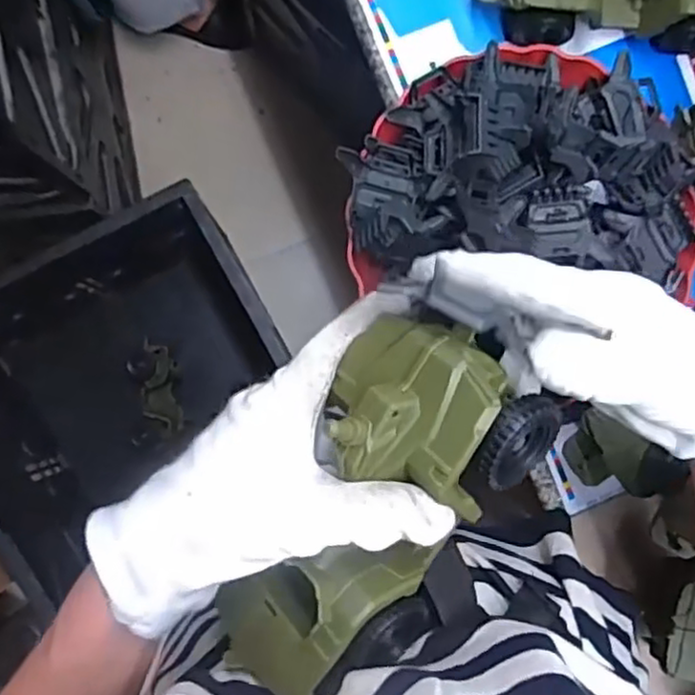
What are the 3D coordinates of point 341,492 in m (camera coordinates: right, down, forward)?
(-0.002, 0.060, 0.280)

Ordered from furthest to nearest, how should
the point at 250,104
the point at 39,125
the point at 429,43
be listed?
the point at 250,104 > the point at 39,125 > the point at 429,43

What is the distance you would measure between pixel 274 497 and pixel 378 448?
0.047m

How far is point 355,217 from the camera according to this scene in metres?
0.490

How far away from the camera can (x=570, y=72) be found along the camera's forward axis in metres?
0.500

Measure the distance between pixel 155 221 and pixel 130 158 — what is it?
5.78 inches

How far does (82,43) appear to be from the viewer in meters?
1.057

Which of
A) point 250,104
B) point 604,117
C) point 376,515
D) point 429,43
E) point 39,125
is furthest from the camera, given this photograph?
point 250,104

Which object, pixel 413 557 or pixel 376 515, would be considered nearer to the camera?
pixel 376 515

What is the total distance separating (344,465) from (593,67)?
1.209ft

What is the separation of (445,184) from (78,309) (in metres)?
0.837

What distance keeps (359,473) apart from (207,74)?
1142 millimetres

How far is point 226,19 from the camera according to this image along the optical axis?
1.200 m

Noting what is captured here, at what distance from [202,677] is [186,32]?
1117 mm

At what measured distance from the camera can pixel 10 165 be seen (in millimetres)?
879

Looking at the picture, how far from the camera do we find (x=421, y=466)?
271 mm

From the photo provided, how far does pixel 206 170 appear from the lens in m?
1.326

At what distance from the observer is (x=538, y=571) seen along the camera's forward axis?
0.416 metres

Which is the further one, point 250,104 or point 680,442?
point 250,104

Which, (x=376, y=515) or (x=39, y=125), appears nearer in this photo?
(x=376, y=515)

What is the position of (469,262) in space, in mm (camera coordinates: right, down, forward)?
(51, -34, 291)

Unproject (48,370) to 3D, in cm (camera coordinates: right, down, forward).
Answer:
(-46.4, 4.3, 114.9)

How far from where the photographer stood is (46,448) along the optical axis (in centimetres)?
113.5
